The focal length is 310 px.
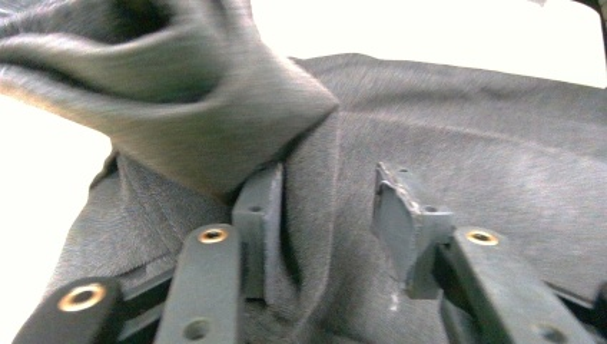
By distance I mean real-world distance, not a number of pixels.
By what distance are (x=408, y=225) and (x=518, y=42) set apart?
29.1cm

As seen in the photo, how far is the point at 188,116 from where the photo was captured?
0.287ft

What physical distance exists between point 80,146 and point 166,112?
0.426ft

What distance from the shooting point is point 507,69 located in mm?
254

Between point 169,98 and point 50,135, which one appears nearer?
point 169,98

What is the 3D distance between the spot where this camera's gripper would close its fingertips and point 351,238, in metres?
0.066

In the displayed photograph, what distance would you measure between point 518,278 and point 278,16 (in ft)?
0.909

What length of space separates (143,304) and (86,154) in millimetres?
148

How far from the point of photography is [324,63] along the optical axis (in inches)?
9.32

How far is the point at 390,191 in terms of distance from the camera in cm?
9.7

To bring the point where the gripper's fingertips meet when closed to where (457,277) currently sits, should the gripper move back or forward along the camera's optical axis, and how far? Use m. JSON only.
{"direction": "back", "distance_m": 0.043}

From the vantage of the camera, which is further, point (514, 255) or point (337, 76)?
point (337, 76)

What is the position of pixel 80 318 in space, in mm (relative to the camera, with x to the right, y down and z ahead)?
(-38, 25, 53)

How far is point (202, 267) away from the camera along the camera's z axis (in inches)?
2.47

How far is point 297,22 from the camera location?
0.896 ft

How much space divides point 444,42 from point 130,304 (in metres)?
0.297

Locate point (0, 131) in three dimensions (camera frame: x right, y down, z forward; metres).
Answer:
(-0.177, -0.024, 0.180)

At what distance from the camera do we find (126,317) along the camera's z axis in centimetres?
6.2

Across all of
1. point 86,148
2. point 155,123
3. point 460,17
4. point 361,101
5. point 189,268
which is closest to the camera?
point 189,268

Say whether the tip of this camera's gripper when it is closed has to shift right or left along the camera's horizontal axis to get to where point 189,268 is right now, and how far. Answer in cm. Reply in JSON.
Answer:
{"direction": "left", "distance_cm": 3.2}

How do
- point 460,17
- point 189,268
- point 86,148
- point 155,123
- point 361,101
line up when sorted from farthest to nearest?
1. point 460,17
2. point 361,101
3. point 86,148
4. point 155,123
5. point 189,268

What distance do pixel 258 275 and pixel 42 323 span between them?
1.67 inches

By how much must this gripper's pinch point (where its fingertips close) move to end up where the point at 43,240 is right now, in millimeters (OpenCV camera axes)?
(-127, 23, 26)

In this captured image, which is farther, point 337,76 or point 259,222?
point 337,76

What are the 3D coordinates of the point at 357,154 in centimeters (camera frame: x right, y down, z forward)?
(3.4, -1.2, 19.9)

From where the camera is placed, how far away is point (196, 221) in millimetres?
133

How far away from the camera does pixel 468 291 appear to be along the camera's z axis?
0.063 m
